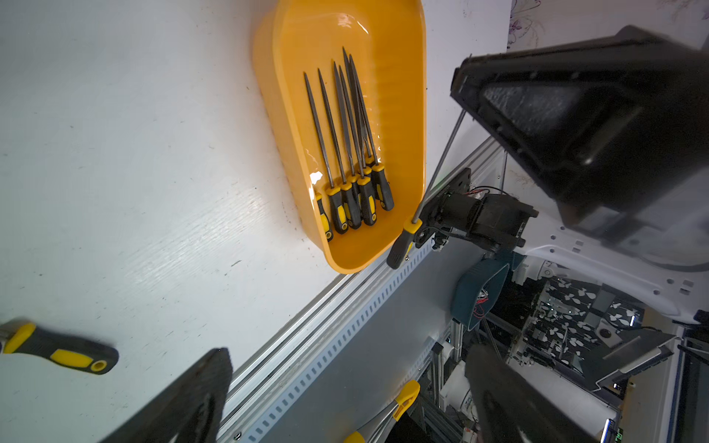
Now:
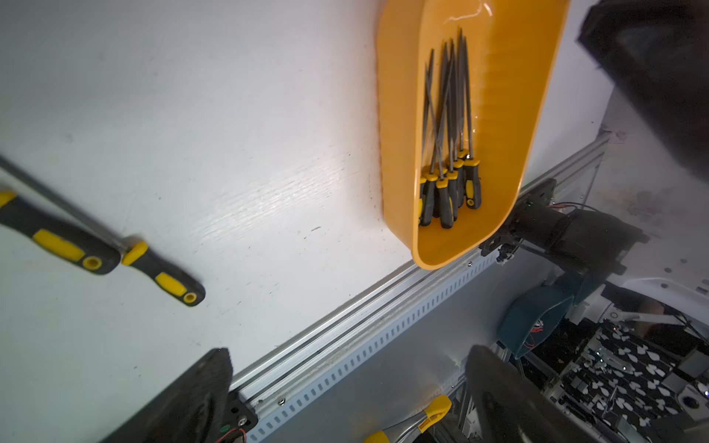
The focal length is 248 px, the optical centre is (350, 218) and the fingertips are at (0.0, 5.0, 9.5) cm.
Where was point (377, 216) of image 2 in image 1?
[301, 237]
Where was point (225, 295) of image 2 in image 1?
[145, 351]
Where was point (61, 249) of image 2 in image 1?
out of view
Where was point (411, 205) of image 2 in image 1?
[315, 222]
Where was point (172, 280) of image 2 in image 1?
[72, 353]
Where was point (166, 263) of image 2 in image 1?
[62, 337]
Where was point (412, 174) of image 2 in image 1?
[309, 195]
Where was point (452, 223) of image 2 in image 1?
[371, 226]
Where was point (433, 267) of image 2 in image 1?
[354, 270]
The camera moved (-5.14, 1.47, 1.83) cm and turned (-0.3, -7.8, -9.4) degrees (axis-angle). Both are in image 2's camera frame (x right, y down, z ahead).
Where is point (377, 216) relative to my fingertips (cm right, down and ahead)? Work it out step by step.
In image 1: (301, 237)
Lens distortion: small
Corrected for the turn = (301, 237) rotated by (0.3, 7.8, 9.4) degrees = (333, 230)
Shift in x = 333 − 377 = -44 px
Pixels from centre = 333 − 350 = -17 px
Depth = (focal length × move right − pixels from centre × move ahead) ÷ shift = (248 × (-5.14) − (-17) × 1.83) ÷ (-44) = (-1274.72 − (-31.11)) ÷ (-44) = -1243.61 ÷ (-44) = 28.3 cm
Right of the camera = (x − centre x) × depth ÷ focal length = (377 − 350) × 28.3 ÷ 248 = 3.1 cm
Down from the camera = (y − centre y) × depth ÷ focal length = (216 − 218) × 28.3 ÷ 248 = -0.2 cm
Offset = (right, down, depth) − fingertips = (3.1, -0.2, 28.3) − (0.0, 5.0, 9.5) = (3.1, -5.2, 18.8) cm
Would the fingertips close on that exact spot? no
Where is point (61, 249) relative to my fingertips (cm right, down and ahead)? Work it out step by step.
In image 1: out of view, so can't triangulate
Depth ≈ 14.1 cm
Right of the camera = (x − centre x) × depth ÷ focal length = (61 − 350) × 14.1 ÷ 248 = -16.4 cm
Down from the camera = (y − centre y) × depth ÷ focal length = (249 − 218) × 14.1 ÷ 248 = 1.8 cm
Offset = (right, down, depth) − fingertips = (-16.4, 1.8, 14.1) − (0.0, 5.0, 9.5) = (-16.4, -3.2, 4.6) cm
Would the fingertips close on that exact spot? no
